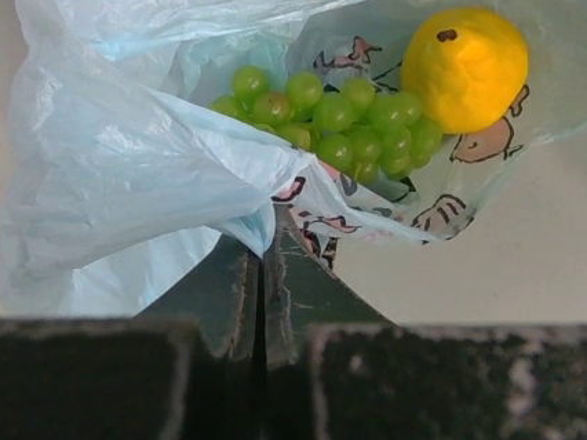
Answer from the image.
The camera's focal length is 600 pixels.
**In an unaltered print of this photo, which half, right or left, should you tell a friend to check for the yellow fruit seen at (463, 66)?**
right

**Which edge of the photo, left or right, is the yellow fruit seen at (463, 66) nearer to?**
right

